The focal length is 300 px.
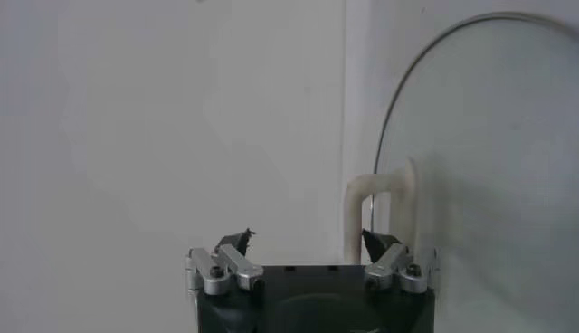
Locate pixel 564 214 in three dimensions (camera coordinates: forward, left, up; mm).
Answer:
(131, -121, -20)

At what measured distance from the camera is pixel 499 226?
0.17m

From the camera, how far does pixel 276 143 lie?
52.5cm

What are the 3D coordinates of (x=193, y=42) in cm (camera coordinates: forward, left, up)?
(49.8, 16.4, 20.9)

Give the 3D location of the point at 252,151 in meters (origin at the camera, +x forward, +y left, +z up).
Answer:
(0.522, 0.067, 0.028)

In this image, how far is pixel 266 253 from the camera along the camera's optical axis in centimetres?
53.9

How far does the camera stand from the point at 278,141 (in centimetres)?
52.5

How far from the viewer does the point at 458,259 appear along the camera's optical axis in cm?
20.5

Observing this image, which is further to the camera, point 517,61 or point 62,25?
point 62,25

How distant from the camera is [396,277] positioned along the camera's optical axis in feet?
0.51

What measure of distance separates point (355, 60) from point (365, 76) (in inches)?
2.26

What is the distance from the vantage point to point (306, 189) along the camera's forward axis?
1.770ft

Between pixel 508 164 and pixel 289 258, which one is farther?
pixel 289 258

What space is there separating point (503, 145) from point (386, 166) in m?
0.17

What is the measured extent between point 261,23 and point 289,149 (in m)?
0.22

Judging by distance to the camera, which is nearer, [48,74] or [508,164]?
[508,164]

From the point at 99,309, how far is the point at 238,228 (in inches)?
10.94

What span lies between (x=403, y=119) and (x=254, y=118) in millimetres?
286

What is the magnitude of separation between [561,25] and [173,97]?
491 mm

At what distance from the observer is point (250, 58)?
50.9cm

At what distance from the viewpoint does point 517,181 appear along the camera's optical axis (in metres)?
0.16
